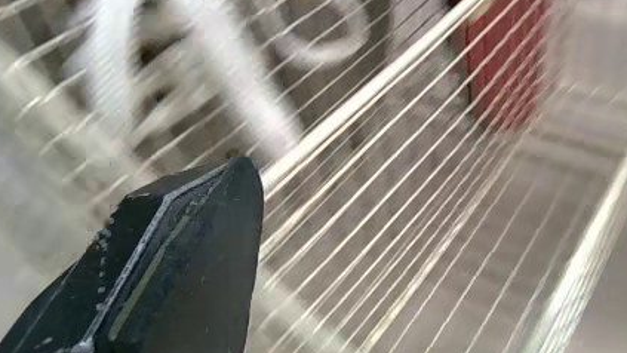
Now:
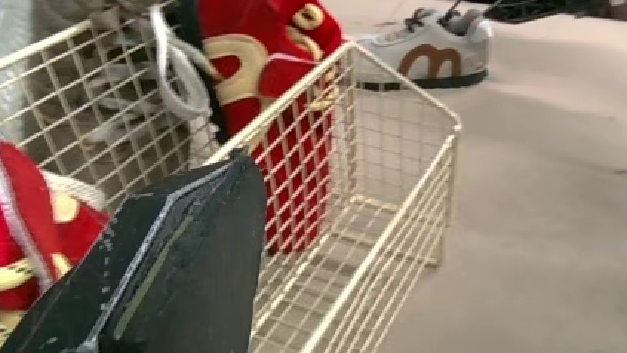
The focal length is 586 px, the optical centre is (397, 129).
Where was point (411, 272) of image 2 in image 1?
[625, 169]
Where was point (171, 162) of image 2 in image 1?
[390, 25]
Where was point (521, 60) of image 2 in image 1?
out of view
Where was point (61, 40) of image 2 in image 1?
out of view
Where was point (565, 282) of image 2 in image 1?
out of view
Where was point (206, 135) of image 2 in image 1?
out of view
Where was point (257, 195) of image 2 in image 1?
on the gripper
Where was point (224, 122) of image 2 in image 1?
out of view
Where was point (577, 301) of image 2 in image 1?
out of view
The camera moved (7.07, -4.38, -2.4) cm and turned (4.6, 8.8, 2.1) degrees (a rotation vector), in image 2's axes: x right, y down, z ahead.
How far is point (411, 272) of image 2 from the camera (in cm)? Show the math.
Match in image 1: (625, 169)
Lens distortion: small
Without the rotation = (625, 169) rotated by (-4.6, -8.8, -2.1) degrees = (530, 207)
Shift in x = 530 − 411 = 119 px
Pixels from centre = 530 − 397 = 133 px
Depth = (focal length × move right − pixels from centre × move ahead) / shift = (586 × 7.07 − 133 × (-2.4)) / 119 = (4143.02 − (-319.2)) / 119 = 4462.22 / 119 = 37.5 cm
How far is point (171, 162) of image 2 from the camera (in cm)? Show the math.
Match in image 1: (390, 25)
Lens distortion: small
Without the rotation = (390, 25) rotated by (-4.6, -8.8, -2.1) degrees = (297, 74)
Shift in x = 297 − 171 = 126 px
Pixels from centre = 297 − 397 = -100 px
Depth = (focal length × move right − pixels from centre × move ahead) / shift = (586 × 7.07 − (-100) × (-2.4)) / 126 = (4143.02 − 240) / 126 = 3903.02 / 126 = 31.0 cm
